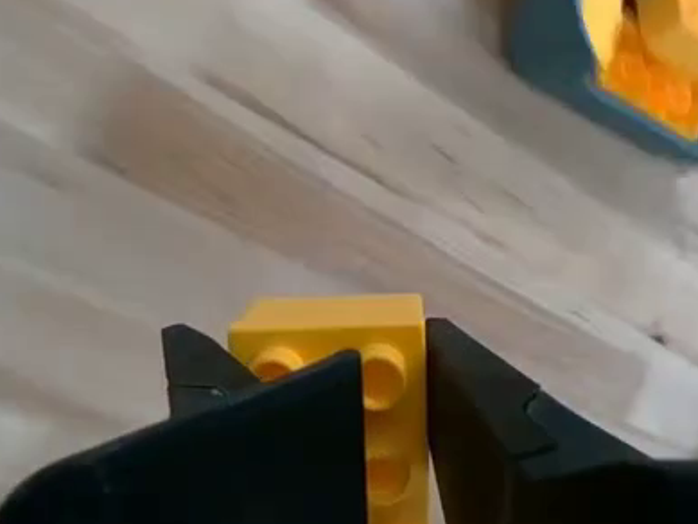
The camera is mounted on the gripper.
**Which is nearest the camera out of the point at (594, 185) and the yellow block at pixel (393, 431)?**
the yellow block at pixel (393, 431)

**What distance separates the point at (311, 122) from the camera?**
about 228mm

**distance camera the point at (533, 96)**
about 263mm

**Which object, the point at (521, 61) or the point at (621, 383), has more distance to the camera?**
the point at (621, 383)

**Depth reading at the point at (505, 212)?**
about 265mm

**What's the camera's distance to the point at (512, 311)?**
about 273mm

**Can you measure the point at (521, 61) to the point at (621, 383)?**
about 176mm

**How far are the point at (533, 96) and the yellow block at pixel (393, 431) from each other?**
about 208mm

